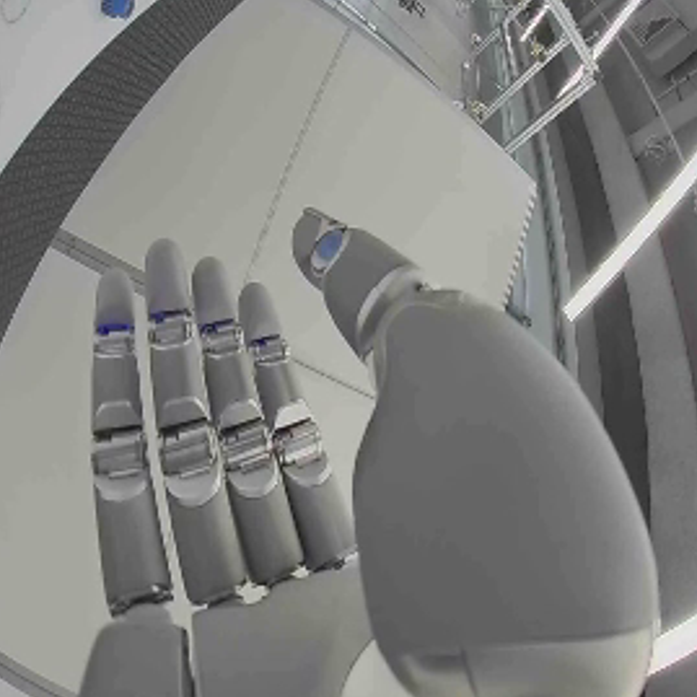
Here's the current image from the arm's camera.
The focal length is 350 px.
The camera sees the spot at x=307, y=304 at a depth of 104cm.
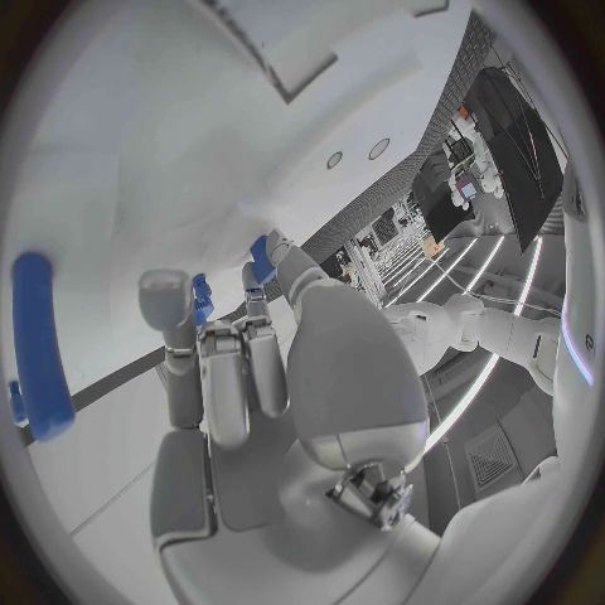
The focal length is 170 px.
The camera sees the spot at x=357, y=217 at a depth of 34cm.
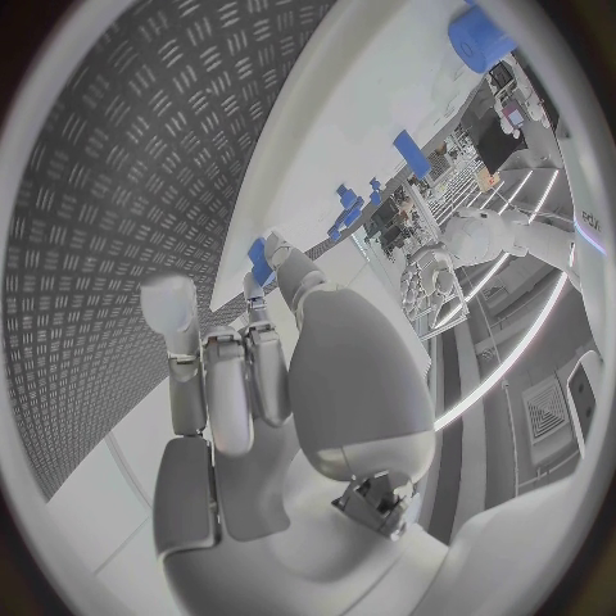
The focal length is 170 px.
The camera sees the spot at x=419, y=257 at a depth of 39cm.
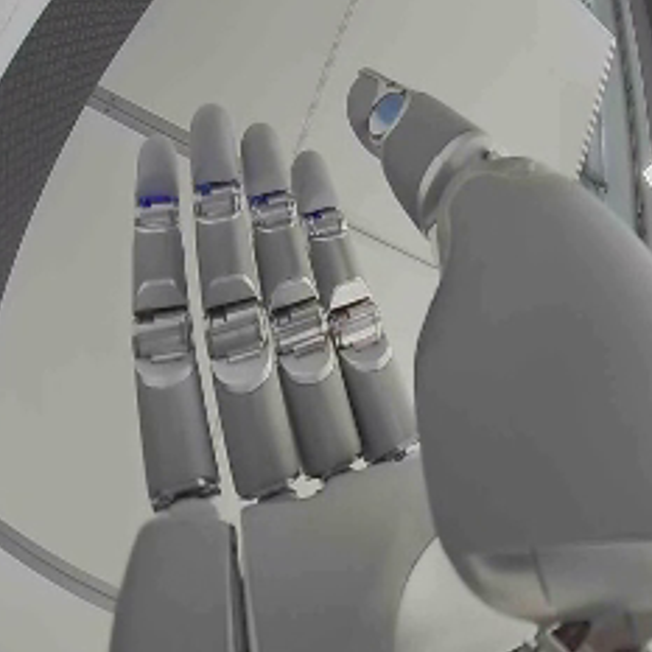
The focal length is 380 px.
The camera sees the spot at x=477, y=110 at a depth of 93cm.
